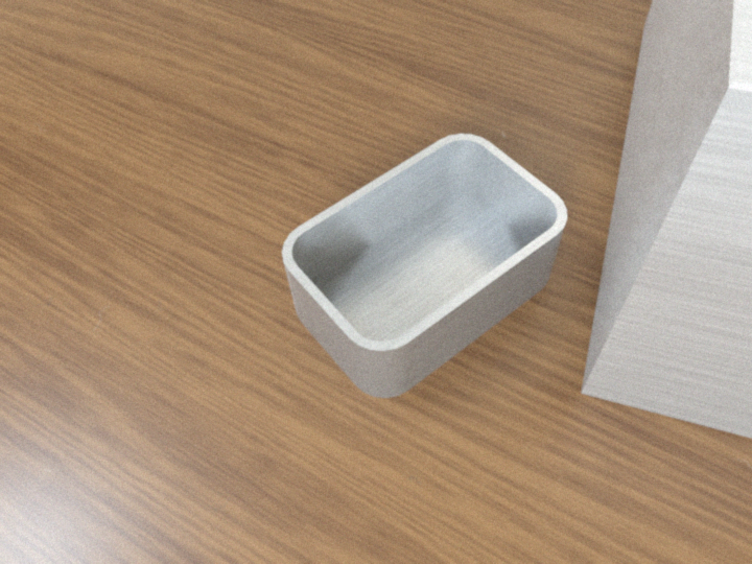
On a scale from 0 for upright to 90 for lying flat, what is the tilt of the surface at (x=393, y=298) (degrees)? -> 90°.
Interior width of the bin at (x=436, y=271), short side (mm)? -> 58 millimeters.
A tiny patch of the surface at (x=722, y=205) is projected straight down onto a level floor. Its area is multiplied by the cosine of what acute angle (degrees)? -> 90°.
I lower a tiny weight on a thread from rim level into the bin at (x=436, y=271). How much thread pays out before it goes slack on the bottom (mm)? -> 34 millimeters.
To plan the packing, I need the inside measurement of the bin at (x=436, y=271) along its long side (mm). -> 94 millimeters.
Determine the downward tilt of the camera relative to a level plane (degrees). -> 56°.
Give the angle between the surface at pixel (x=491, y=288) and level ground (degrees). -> 89°.
